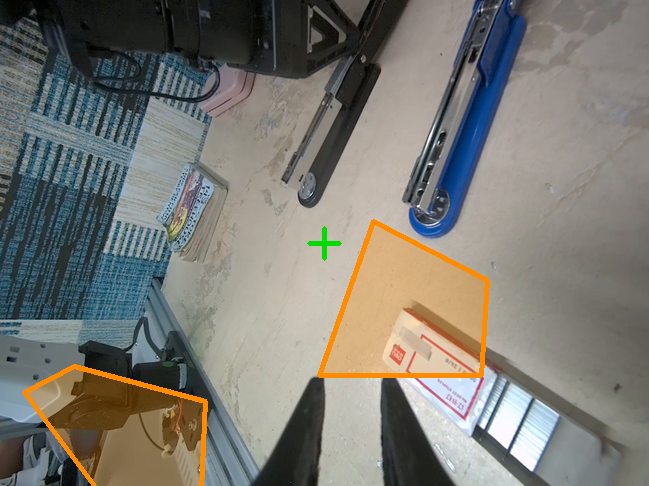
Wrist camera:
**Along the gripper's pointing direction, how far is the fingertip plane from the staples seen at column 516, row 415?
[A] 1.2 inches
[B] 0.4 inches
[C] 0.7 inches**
A

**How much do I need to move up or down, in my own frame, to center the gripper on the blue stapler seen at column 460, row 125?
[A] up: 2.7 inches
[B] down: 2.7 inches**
A

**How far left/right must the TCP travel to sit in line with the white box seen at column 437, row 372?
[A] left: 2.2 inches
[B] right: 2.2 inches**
B

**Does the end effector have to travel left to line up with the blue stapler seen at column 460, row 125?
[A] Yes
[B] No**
B

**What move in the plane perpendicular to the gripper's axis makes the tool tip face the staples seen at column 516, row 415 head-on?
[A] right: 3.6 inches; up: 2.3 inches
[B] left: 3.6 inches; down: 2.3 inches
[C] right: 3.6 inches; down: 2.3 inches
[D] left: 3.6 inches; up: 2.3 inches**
C

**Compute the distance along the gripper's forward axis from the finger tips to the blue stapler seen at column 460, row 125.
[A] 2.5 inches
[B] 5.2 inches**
B

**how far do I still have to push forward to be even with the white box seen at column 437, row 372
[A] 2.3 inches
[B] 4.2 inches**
A

